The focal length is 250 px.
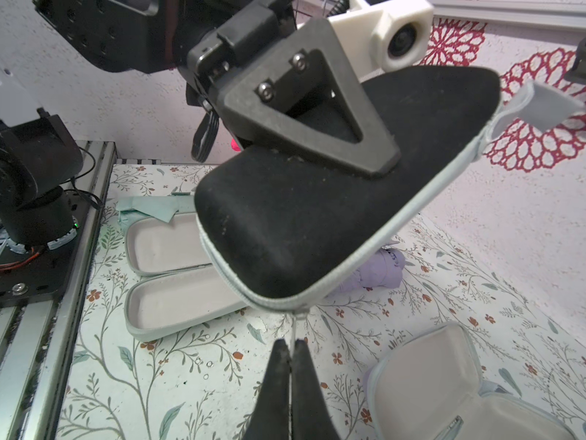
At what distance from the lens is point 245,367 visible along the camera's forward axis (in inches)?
10.72

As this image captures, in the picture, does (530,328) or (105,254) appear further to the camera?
(530,328)

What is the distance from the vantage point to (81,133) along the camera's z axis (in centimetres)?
53.9

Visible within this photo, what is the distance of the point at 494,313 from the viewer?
0.435 m

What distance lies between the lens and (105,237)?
0.359 meters

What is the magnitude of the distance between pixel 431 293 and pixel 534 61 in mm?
468

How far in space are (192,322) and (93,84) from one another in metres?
0.533

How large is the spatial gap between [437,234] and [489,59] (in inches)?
14.84

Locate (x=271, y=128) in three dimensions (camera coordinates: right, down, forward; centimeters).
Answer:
(-1.0, -3.8, 10.8)

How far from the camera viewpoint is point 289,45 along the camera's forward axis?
116 mm

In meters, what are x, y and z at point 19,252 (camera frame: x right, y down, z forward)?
(-0.336, 0.038, 0.297)

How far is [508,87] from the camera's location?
1.694ft

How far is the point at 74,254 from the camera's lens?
31.7 centimetres

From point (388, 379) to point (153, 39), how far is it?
13.73 inches

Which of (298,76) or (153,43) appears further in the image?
(153,43)

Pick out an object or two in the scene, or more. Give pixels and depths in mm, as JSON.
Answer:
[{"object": "table", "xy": [185, 365], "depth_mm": 260}]

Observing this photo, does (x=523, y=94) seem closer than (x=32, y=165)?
Yes

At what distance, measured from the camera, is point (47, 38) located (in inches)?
17.22
